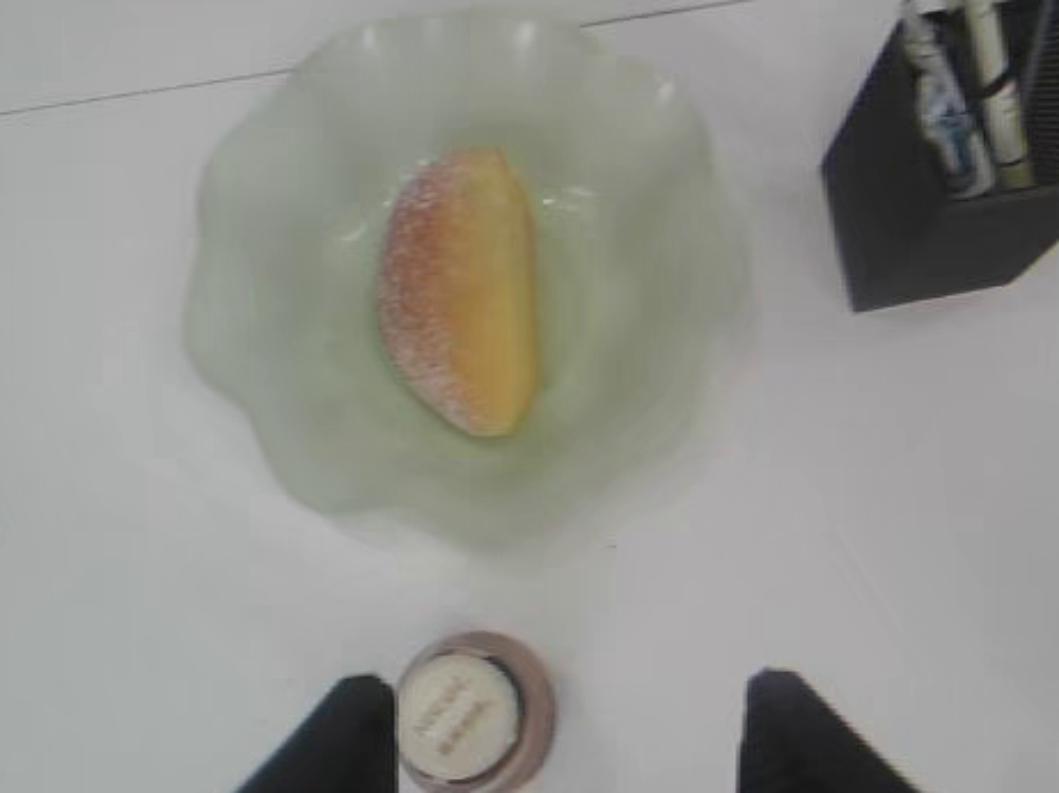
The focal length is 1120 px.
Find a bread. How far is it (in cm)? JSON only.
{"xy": [459, 328], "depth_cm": 42.5}
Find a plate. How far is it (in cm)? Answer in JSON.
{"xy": [642, 248], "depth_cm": 47.7}
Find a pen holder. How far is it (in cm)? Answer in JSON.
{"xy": [913, 244], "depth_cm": 41.8}
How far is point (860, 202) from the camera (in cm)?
46.0
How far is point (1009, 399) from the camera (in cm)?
48.3
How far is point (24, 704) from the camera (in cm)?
45.8
